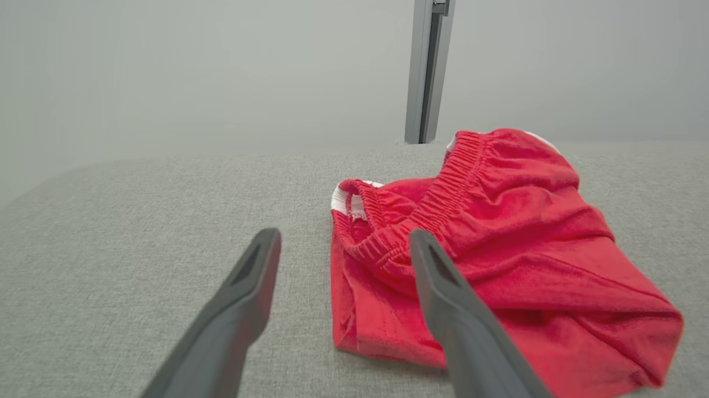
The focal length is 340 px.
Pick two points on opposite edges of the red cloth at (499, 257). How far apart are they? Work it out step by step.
Actual span ≈ 18.3 cm
Edges: (332, 215), (668, 300)
Apparent span = √((668 - 332)² + (300 - 215)²) = 347 px
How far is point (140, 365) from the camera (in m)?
0.174
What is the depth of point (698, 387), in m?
0.156
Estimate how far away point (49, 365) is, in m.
0.175
